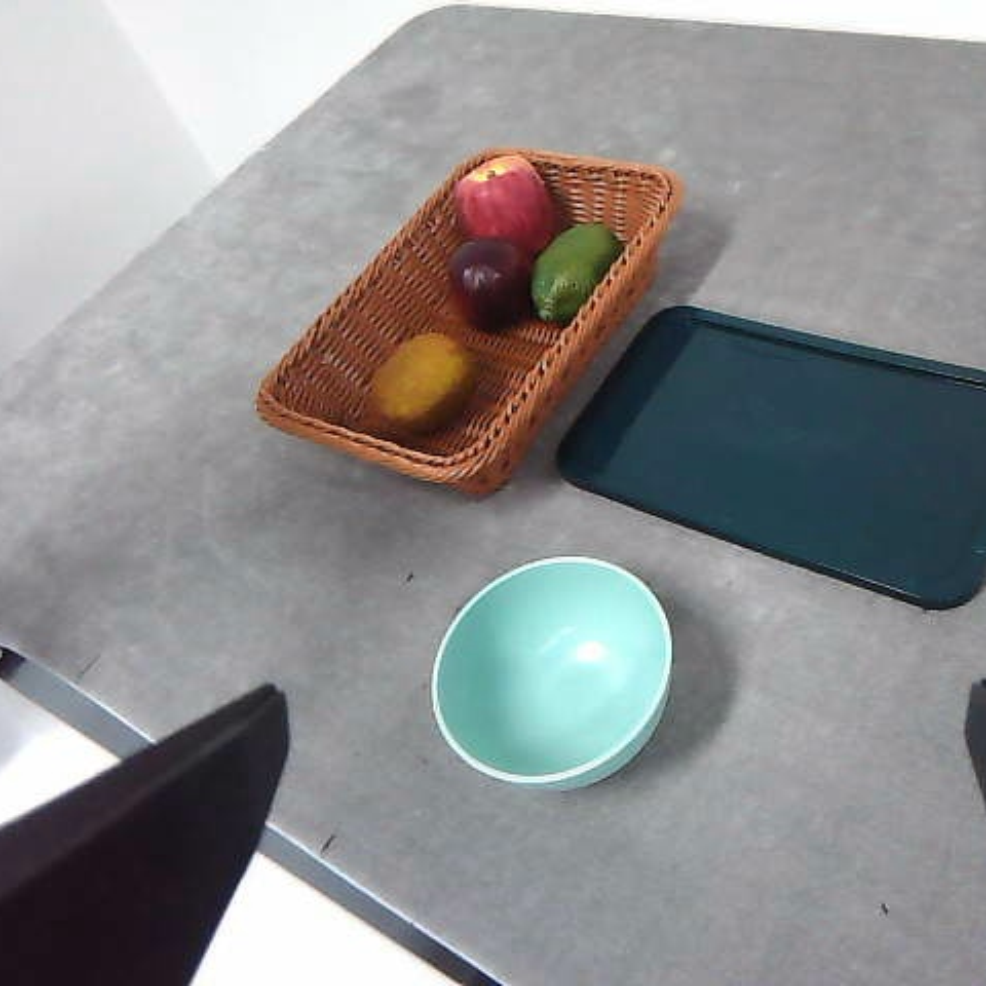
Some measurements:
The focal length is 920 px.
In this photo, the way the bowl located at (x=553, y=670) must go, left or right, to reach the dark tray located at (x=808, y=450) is right.
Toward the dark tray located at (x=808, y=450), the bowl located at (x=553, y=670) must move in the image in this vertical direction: up.
